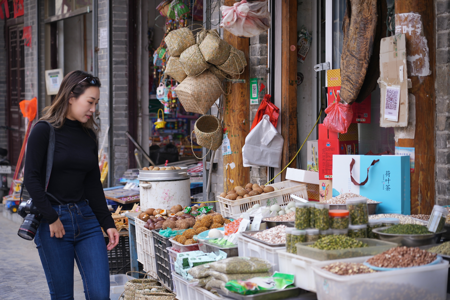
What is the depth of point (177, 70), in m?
5.359
